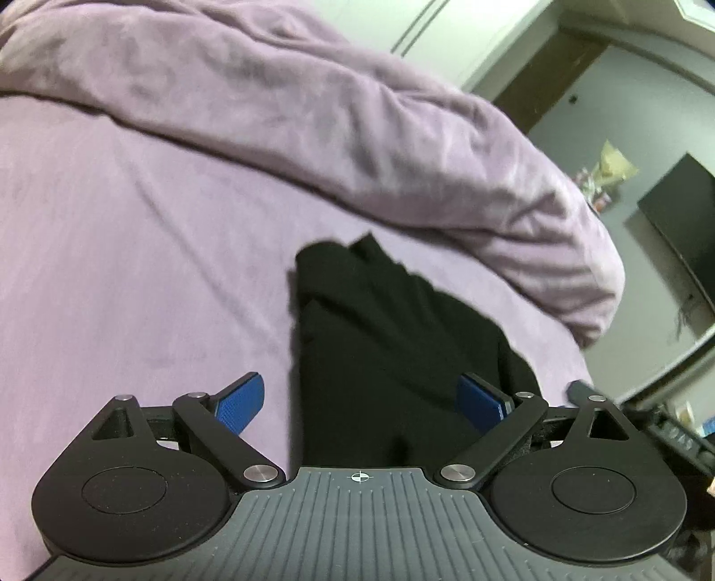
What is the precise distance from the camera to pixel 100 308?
0.544 feet

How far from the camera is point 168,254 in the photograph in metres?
0.220

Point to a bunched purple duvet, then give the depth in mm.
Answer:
(357, 135), 346 mm

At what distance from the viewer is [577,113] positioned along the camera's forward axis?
2040 mm

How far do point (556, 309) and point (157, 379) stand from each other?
60.5 cm

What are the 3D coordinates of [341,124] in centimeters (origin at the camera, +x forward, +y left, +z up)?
(34.0, 1.7, 19.1)

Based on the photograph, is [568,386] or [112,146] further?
[568,386]

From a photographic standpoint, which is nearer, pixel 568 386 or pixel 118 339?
pixel 118 339

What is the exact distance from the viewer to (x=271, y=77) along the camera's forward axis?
303 millimetres

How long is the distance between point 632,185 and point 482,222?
2.034 metres

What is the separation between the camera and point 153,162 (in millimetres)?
263

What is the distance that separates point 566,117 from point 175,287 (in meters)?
3.126

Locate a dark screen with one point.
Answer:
[683,223]

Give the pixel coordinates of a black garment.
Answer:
(393, 340)

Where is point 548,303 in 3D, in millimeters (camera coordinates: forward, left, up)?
(520, -339, -16)

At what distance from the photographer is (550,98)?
2.318 m

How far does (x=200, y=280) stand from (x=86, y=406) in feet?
0.403

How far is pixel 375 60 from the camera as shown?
385 mm

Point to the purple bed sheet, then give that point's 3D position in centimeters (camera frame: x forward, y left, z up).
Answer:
(112,267), at (18.6, 16.9, 1.9)

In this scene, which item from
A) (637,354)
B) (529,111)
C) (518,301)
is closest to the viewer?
(518,301)

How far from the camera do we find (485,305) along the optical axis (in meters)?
0.411
